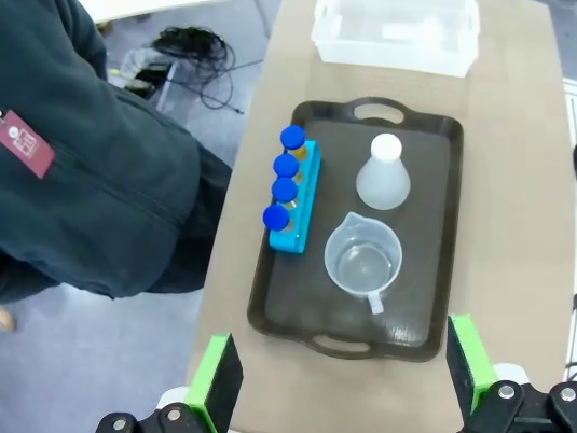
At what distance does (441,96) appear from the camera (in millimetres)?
640

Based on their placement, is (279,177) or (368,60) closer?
(279,177)

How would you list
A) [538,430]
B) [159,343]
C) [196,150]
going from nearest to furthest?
1. [538,430]
2. [196,150]
3. [159,343]

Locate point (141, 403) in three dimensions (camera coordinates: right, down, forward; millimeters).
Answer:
(-641, 800, 1479)

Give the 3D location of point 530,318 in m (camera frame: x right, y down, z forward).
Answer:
(0.369, 0.155, 0.507)

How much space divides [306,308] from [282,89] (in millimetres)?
397

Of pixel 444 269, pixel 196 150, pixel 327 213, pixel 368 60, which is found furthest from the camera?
pixel 196 150

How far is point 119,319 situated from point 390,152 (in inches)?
60.65

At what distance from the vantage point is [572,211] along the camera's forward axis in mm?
536

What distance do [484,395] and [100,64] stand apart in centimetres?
73.8

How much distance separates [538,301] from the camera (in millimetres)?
511

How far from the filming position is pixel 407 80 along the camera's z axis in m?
0.662

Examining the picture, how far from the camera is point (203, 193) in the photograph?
80.6 centimetres

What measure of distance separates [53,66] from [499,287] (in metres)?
0.704

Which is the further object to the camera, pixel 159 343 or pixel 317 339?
pixel 159 343

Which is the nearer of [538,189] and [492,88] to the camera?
[538,189]

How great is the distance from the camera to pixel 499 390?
0.289 ft

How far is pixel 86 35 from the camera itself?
54.3 centimetres

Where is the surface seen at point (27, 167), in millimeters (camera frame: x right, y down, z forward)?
(-330, -64, 416)

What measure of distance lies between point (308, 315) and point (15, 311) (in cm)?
200.8

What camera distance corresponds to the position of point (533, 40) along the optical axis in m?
0.637

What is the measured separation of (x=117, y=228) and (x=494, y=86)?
2.269ft

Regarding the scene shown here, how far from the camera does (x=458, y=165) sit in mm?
568
